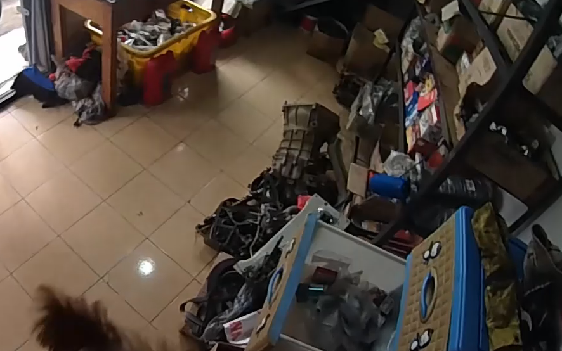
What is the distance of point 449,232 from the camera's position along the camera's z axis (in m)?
0.930

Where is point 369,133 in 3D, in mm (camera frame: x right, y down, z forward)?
(639, -290, 2726)

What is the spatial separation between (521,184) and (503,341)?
2.103 ft

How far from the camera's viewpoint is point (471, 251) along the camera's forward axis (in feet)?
2.684

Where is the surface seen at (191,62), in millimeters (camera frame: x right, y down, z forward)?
(-627, -828, 2709)

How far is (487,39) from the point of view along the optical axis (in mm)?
1132

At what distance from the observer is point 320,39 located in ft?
11.916

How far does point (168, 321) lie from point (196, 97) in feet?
5.699

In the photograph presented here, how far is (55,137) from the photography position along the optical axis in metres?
2.095

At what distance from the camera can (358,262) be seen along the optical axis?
1.188 meters

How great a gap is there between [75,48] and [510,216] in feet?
8.587

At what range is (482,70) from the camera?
1334 mm

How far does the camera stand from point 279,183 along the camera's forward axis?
7.246 ft

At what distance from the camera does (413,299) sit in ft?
3.055

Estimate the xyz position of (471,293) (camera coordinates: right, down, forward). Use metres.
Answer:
(0.427, 0.240, 0.742)
